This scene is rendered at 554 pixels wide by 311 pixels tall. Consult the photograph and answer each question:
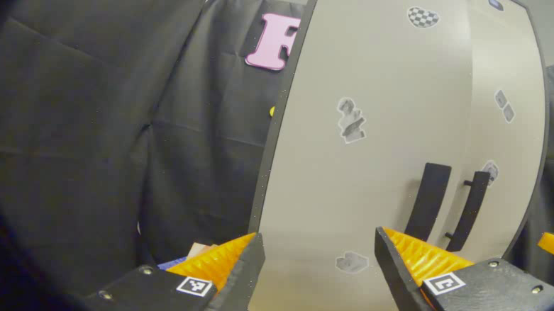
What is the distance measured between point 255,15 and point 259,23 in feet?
0.194

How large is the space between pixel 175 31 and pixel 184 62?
7.31 inches

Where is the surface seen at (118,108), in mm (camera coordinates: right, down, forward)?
(-635, -168, 713)

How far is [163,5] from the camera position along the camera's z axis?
69.4 cm

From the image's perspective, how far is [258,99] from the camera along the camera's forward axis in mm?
932

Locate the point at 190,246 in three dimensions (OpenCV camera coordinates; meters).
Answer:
(-0.433, 0.519, 0.973)

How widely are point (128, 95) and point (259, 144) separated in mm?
602

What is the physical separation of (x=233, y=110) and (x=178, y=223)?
657 millimetres

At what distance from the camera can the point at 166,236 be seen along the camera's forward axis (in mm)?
964

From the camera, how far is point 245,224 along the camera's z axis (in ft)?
3.085

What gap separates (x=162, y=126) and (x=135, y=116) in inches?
5.70

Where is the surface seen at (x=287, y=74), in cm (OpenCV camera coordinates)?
(1.4, -14.4, 33.5)

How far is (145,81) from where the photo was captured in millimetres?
808

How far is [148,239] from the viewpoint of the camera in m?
0.952

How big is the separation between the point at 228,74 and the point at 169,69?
298 millimetres

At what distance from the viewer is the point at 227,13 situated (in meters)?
0.933

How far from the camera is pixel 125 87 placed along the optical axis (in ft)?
2.352

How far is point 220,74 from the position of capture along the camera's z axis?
3.094 feet
